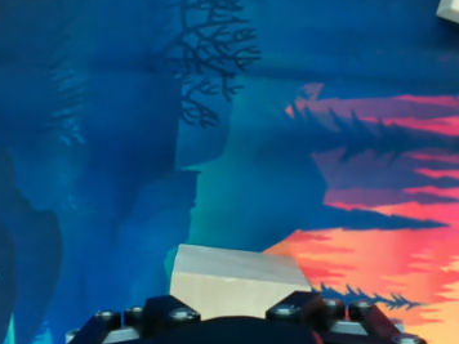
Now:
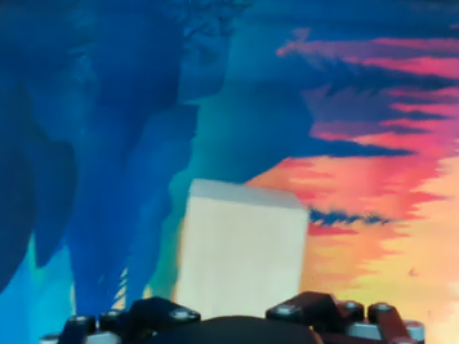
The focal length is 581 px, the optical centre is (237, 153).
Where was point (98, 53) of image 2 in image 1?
[86, 114]
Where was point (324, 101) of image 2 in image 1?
[338, 165]
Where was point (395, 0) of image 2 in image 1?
[419, 53]
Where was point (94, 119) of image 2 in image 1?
[81, 186]
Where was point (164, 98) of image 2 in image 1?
[159, 163]
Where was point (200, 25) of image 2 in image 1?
[199, 82]
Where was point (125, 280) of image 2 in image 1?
out of view
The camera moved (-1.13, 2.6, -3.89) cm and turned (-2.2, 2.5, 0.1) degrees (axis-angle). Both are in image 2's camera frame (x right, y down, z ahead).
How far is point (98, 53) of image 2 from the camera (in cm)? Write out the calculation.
In image 1: (86, 114)
Lens distortion: small
Without the rotation = (86, 114) rotated by (2.2, -2.5, -0.1) degrees = (58, 91)
Parallax in x = 58 - 98 = -40 px
Pixels from centre = 58 - 237 = -179 px
Depth = (focal length * move right - pixels from centre * move ahead) / parallax = (581 * (-1.13) - (-179) * (-3.89)) / (-40) = (-656.53 - 696.31) / (-40) = -1352.84 / (-40) = 33.8 cm
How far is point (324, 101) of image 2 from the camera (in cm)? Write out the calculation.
In image 1: (338, 165)
Lens distortion: small
Without the rotation = (338, 165) rotated by (2.2, -2.5, -0.1) degrees = (312, 143)
Parallax in y = 143 - 101 = 42 px
Pixels from centre = 143 - 153 = -10 px
Depth = (focal length * move down - pixels from centre * move ahead) / parallax = (581 * 2.6 - (-10) * (-3.89)) / 42 = (1510.6 - 38.9) / 42 = 1471.7 / 42 = 35.0 cm
